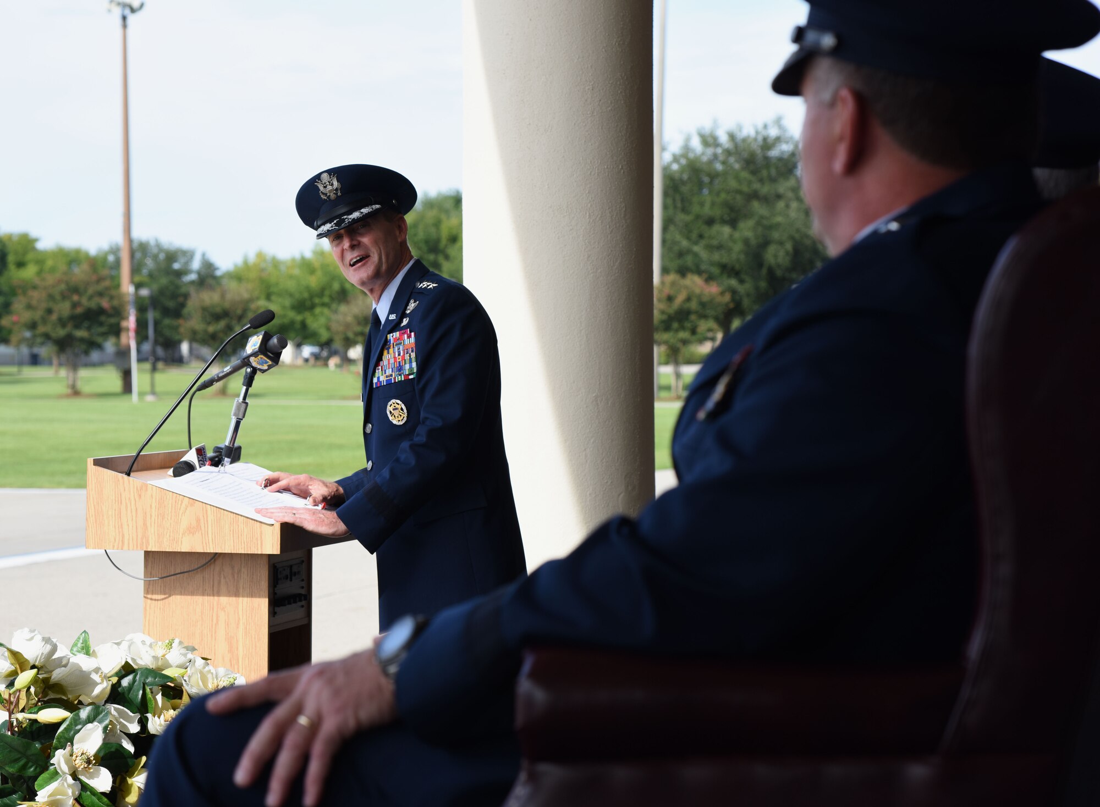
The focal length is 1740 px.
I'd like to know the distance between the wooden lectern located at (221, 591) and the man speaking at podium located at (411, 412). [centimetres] About 55 centimetres.
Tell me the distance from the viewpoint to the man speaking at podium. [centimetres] About 351 centimetres.
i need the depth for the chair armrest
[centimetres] About 209 centimetres.
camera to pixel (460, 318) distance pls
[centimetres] About 347 centimetres.
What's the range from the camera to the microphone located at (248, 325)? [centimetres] About 357 centimetres.
